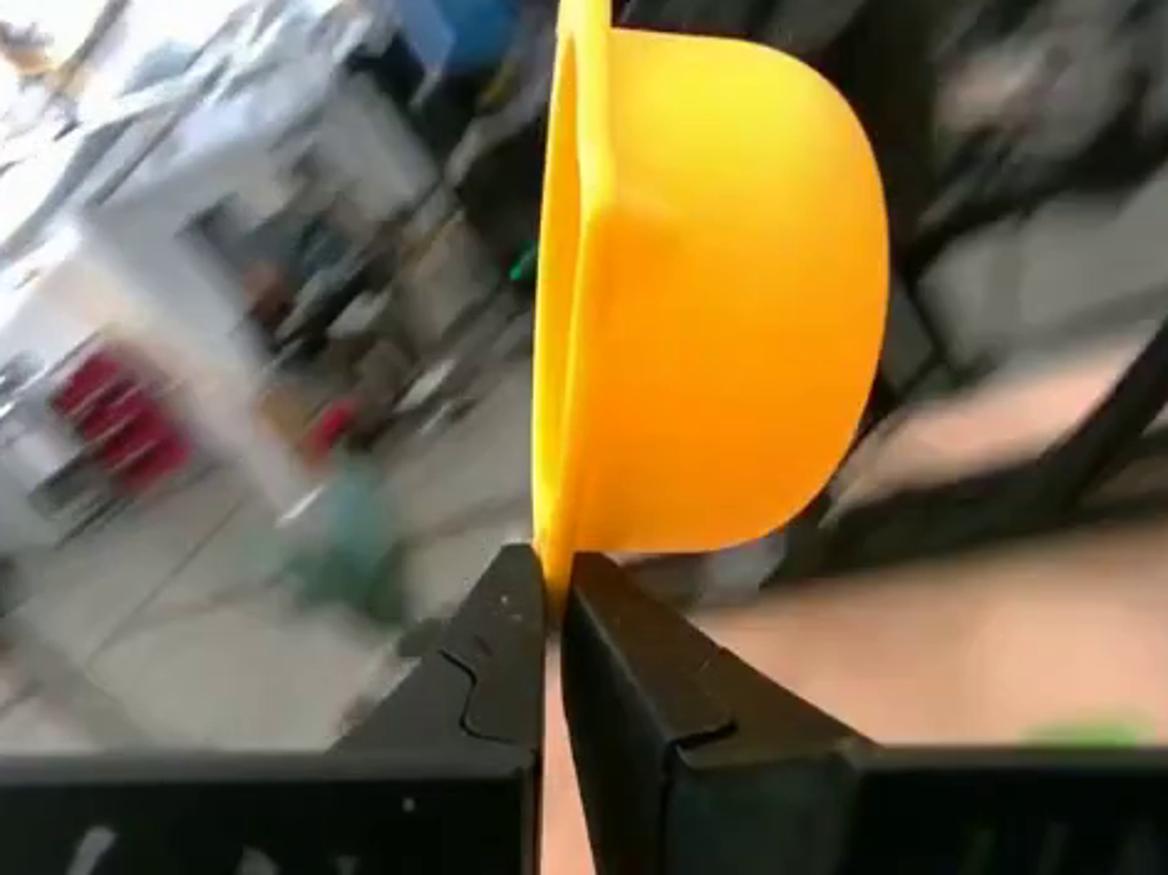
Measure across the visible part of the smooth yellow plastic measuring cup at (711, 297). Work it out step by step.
Actual span ≈ 6.9 cm
Edge pixels: (696, 549), (727, 40)
Apparent span = √((727 − 696)² + (549 − 40)²) = 510 px
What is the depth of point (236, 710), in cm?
317.1
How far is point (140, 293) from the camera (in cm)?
483.4
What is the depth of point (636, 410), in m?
0.097
